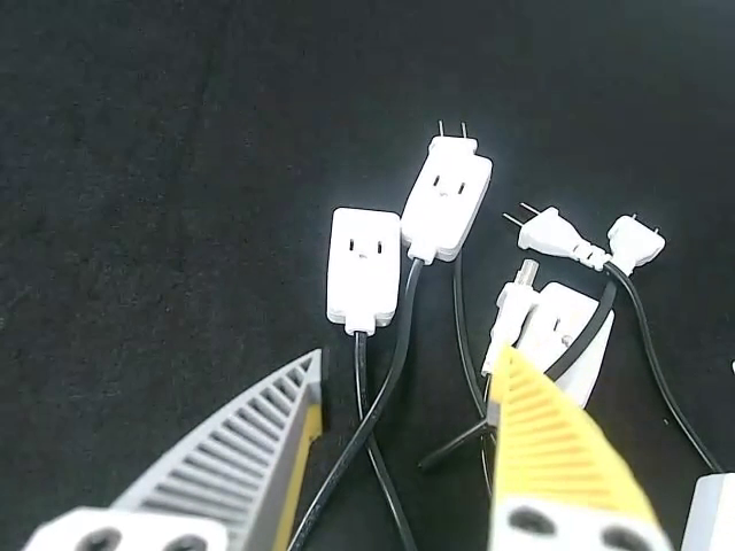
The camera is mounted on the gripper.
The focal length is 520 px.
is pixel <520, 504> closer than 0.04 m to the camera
no

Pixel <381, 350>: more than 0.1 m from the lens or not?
yes

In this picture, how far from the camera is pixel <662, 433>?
roughly 0.214 m

